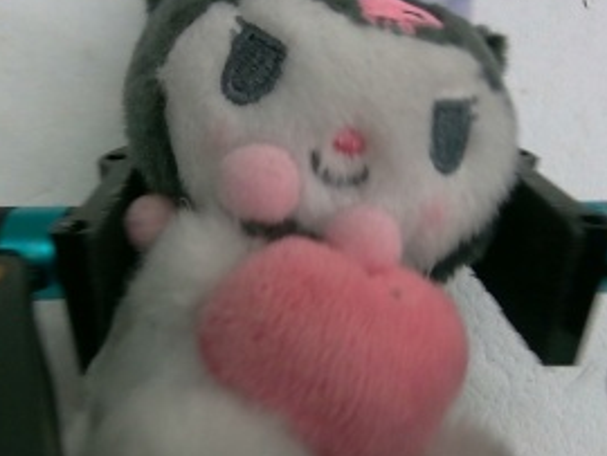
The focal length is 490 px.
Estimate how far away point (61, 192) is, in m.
0.104
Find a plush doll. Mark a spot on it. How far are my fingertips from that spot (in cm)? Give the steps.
Where the fingertips would meet: pixel (310, 228), depth ≈ 11.2 cm
Plush doll: pixel (322, 131), depth ≈ 6.2 cm
Forward = object depth − fingertip depth = 6.2 − 11.2 = -5.0 cm
Right of the fingertips ≈ -0.2 cm
Down from the fingertips ≈ -1.5 cm
Straight-line distance = √(forward² + right² + down²) = √((-5.0)² + (-0.2)² + (-1.5)²) = 5.2 cm
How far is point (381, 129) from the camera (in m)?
0.062
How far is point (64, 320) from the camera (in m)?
0.088
